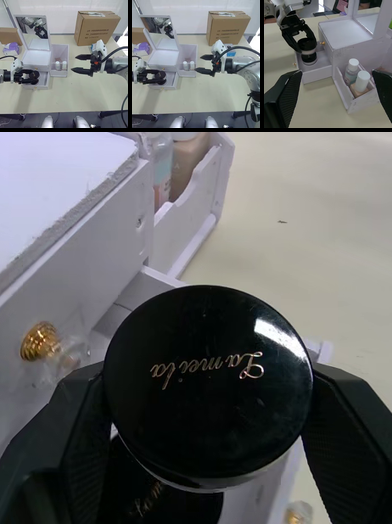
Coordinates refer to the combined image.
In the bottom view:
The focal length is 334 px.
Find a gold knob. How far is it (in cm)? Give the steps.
Position in the image: (41, 340)
Endpoints: (24, 359), (55, 328)
Apparent size = √((55 - 24)² + (359 - 328)²) = 44 px
Physical size ≈ 1.4 cm
Distance from the camera = focal length × physical size / apparent size = 334 × 1.4 / 44 = 10.6 cm
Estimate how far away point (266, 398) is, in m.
0.073
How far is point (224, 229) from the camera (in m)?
0.281
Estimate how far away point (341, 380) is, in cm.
7.6
